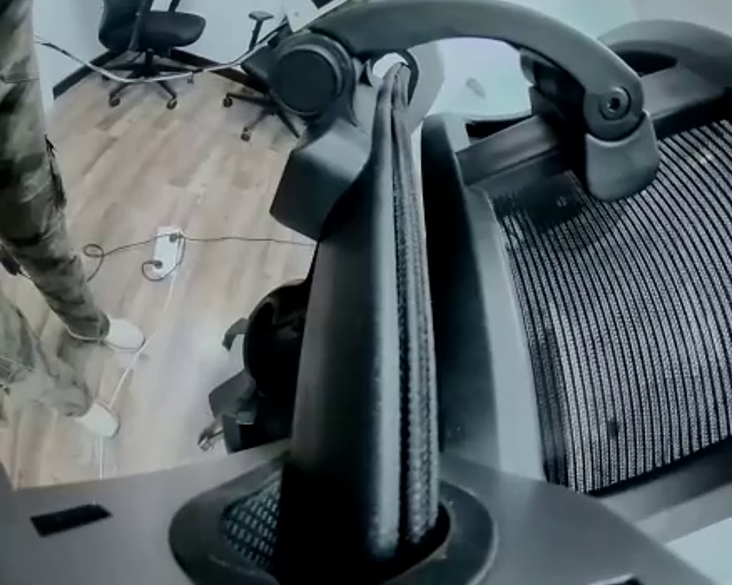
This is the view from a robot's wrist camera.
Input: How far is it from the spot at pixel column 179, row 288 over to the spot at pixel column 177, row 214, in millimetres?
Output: 372 mm.
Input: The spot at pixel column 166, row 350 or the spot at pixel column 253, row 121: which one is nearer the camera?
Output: The spot at pixel column 166, row 350.
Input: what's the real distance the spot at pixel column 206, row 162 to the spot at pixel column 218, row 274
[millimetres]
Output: 685 mm.
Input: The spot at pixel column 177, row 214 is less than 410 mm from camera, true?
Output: No.
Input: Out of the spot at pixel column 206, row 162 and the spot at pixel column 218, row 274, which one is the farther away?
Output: The spot at pixel column 206, row 162.
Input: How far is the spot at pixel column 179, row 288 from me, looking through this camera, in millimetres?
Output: 856 mm.
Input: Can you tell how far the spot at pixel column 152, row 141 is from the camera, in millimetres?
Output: 979 mm.
